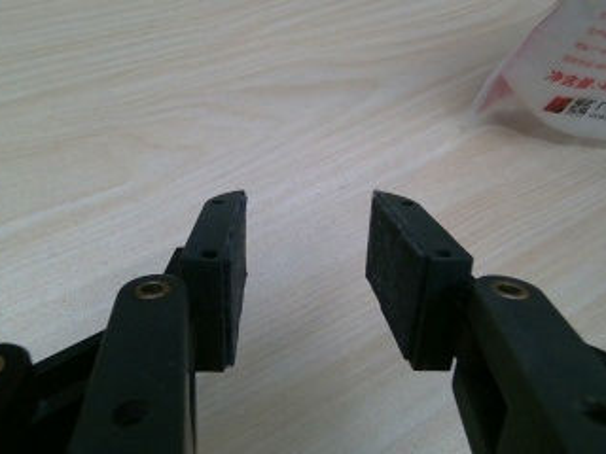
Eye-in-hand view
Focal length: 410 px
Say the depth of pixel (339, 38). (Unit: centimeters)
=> 21.8 centimeters
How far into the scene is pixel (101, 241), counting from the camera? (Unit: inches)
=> 5.5 inches
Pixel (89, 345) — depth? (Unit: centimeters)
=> 6.8 centimeters
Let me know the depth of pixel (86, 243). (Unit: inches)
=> 5.5 inches
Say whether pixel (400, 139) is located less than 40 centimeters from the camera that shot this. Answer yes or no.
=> Yes
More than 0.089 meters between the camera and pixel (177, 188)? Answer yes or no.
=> Yes
